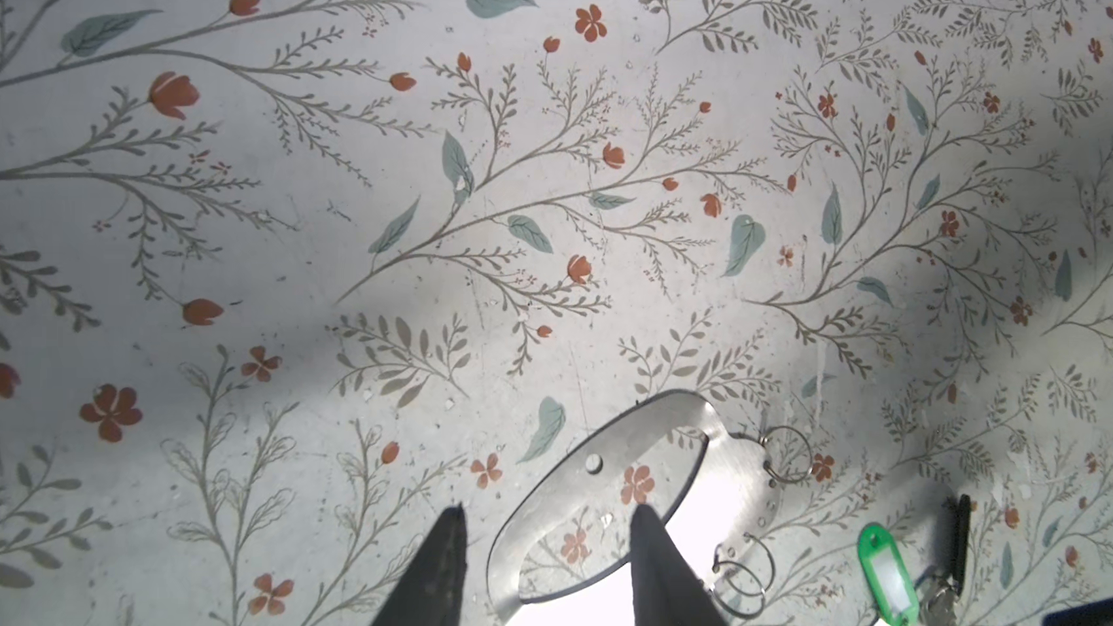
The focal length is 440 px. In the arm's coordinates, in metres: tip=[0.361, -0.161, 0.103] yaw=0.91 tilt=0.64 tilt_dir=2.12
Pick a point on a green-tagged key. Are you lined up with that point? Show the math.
Green-tagged key: pixel (891, 583)
Going straight down, the gripper lands at: (484, 443)
Offset right in the picture ≈ 0.211 m
Offset up in the picture ≈ -0.078 m
Picture right, in the arm's axes = (cos(yaw), sin(yaw)) = (cos(0.91), sin(0.91)) = (0.614, 0.790)
Picture up, in the arm's axes = (-sin(yaw), cos(yaw)) = (-0.790, 0.614)
Move = offset right × picture right + offset up × picture up = 0.211 × (0.614, 0.790) + (-0.078) × (-0.790, 0.614) = (0.191, 0.119) m
Target = tip + move = (0.361, -0.161) + (0.191, 0.119) = (0.552, -0.042) m
Length of the move = √(0.191² + 0.119²) = 0.225 m
Lined up (within 0.02 m)? 0.225 ≥ 0.02, so no
